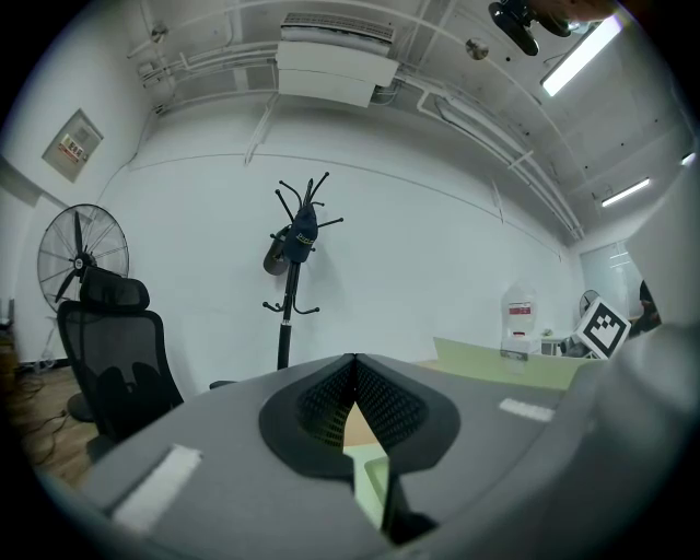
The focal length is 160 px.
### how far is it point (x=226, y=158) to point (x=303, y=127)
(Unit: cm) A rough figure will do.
About 70 centimeters

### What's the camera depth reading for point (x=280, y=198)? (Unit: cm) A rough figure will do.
About 63 centimeters

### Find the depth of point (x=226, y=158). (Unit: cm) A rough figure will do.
About 92 centimeters

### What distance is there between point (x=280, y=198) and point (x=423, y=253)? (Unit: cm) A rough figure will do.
About 95 centimeters

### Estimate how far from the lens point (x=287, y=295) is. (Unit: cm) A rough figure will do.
About 68 centimeters

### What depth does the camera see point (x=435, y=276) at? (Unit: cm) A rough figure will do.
About 109 centimeters

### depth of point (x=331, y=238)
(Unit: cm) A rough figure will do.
About 97 centimeters

